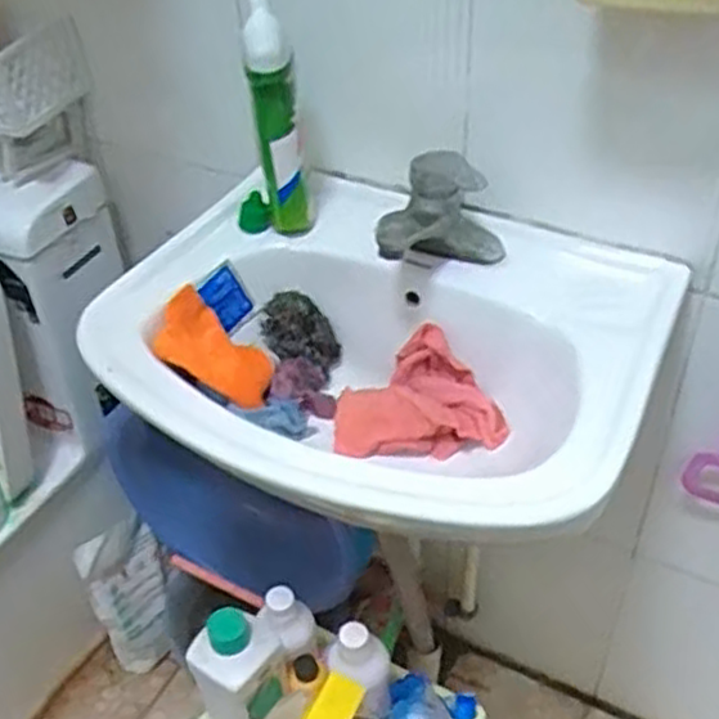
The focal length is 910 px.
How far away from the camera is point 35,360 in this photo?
46.72 inches

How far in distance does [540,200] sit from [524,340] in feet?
0.550

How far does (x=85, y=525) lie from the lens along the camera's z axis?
50.05 inches

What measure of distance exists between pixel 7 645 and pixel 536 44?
3.448 ft

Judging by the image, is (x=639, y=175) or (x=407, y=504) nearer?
(x=407, y=504)

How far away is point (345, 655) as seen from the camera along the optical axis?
3.045ft

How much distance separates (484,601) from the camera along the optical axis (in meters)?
1.301

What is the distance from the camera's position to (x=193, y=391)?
2.616 feet

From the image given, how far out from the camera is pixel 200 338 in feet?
2.766

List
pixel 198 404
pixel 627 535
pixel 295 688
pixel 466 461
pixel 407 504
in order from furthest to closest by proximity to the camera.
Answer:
pixel 627 535 > pixel 295 688 > pixel 466 461 > pixel 198 404 > pixel 407 504

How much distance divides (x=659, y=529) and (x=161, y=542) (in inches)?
28.40

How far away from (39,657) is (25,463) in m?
0.299

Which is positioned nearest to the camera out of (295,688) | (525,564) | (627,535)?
(295,688)

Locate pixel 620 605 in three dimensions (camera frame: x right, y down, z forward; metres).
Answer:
(0.351, 0.330, 1.208)

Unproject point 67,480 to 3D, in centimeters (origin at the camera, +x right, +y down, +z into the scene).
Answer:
(-40.6, 16.8, 124.6)

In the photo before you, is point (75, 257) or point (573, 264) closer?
point (573, 264)

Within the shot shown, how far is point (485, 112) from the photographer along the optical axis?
0.882 meters

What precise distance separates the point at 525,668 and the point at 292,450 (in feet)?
2.718

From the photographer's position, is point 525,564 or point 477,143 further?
point 525,564

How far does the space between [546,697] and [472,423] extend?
721mm

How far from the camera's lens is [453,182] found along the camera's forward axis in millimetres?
850

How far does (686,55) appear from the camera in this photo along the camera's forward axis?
2.590ft

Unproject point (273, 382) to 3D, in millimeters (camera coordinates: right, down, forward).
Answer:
(-85, 23, 893)
